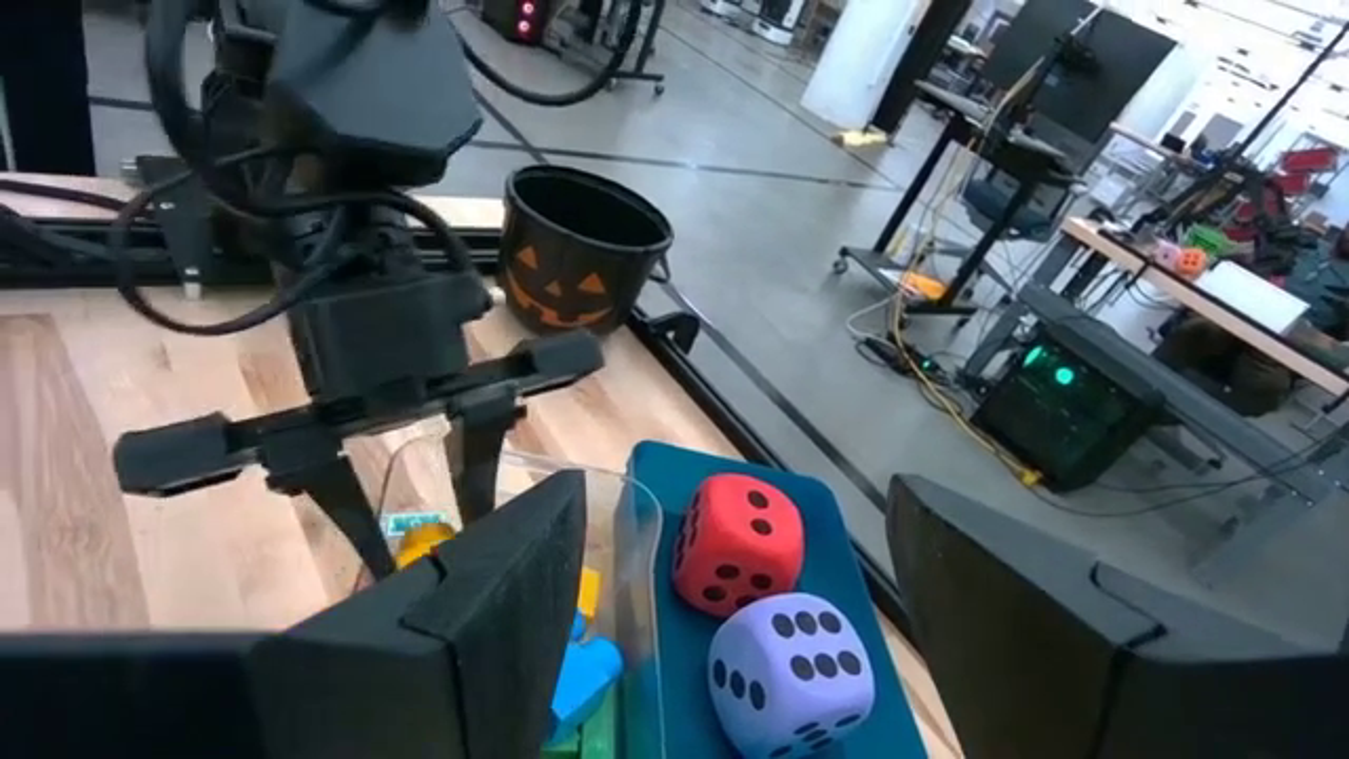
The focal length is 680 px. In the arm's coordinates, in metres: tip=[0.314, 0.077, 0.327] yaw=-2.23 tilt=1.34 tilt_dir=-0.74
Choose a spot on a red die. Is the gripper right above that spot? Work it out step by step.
Red die: at (743, 538)
Spot straight below the gripper: below the image
Offset right in the image ~ 0.133 m
Offset up in the image ~ 0.261 m
Image right, in the arm's axes = (cos(yaw), sin(yaw)) = (cos(-2.23), sin(-2.23)) = (-0.612, -0.790)
Image up, in the arm's axes = (-sin(yaw), cos(yaw)) = (0.790, -0.612)
Move = offset right * image right + offset up * image up = 0.133 * (-0.612, -0.790) + 0.261 * (0.790, -0.612) = (0.125, -0.265) m
Target = tip + move = (0.314, 0.077) + (0.125, -0.265) = (0.439, -0.188) m
Distance to move = sqrt(0.125**2 + (-0.265)**2) = 0.293 m
Lined up (within 0.02 m)? 0.293 >= 0.02, so no
